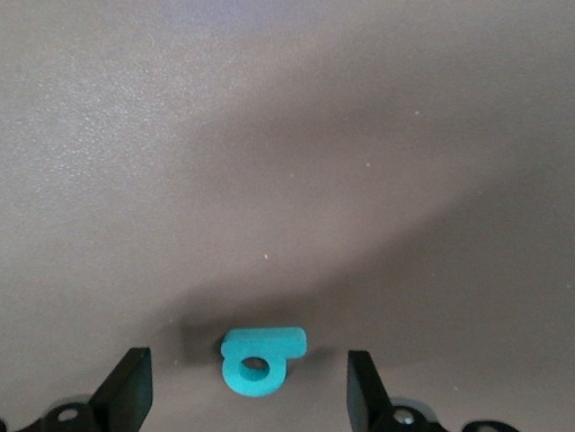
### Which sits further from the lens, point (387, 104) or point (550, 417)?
Point (550, 417) lies farther out.

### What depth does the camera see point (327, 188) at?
Maybe 15.7cm.

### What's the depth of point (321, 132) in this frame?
Roughly 15.3cm from the viewpoint.

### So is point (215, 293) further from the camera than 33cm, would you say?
No.

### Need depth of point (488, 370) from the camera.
Its depth is about 17.2cm.

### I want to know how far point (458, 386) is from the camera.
About 17.4cm.

